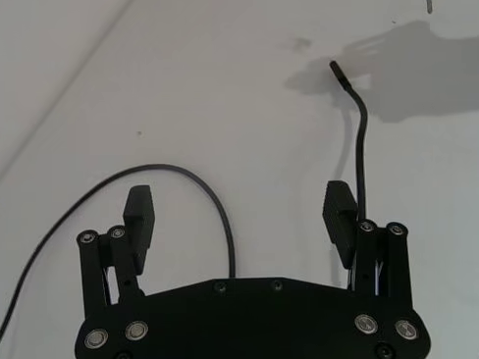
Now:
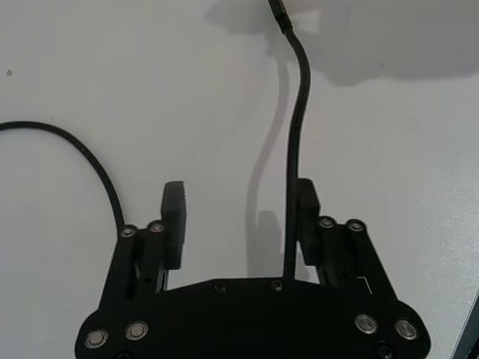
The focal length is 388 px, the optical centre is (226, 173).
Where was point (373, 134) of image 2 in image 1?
[420, 156]
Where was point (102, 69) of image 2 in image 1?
[210, 125]
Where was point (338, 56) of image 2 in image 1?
[387, 103]
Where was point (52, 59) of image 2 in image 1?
[173, 121]
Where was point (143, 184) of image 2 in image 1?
[244, 202]
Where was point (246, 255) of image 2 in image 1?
[326, 248]
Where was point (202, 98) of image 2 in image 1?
[285, 140]
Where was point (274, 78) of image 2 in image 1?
[339, 123]
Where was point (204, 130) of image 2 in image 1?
[288, 162]
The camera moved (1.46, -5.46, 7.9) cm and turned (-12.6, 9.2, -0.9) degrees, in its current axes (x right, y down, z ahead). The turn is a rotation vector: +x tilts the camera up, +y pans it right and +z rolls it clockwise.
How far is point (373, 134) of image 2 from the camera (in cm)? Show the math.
Match in image 1: (420, 156)
Lens distortion: small
With the camera's turn undone = (420, 156) rotated by (12.6, -9.2, 0.9) degrees = (353, 75)
Parallax in y = 75 − 134 = -59 px
Pixels from centre = 75 − 173 = -98 px
Depth = (focal length × move down − pixels from centre × move ahead) / parallax = (388 × (-5.46) − (-98) × 7.9) / (-59) = (-2118.48 − (-774.2)) / (-59) = -1344.28 / (-59) = 22.8 cm
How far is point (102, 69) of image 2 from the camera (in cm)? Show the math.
Match in image 1: (210, 125)
Lens distortion: small
With the camera's turn undone = (210, 125) rotated by (12.6, -9.2, 0.9) degrees = (145, 32)
Parallax in x = 145 − 102 = 43 px
Pixels from centre = 145 − 226 = -81 px
Depth = (focal length × move right − pixels from centre × move ahead) / parallax = (388 × 1.46 − (-81) × 7.9) / 43 = (566.48 − (-639.9)) / 43 = 1206.38 / 43 = 28.1 cm
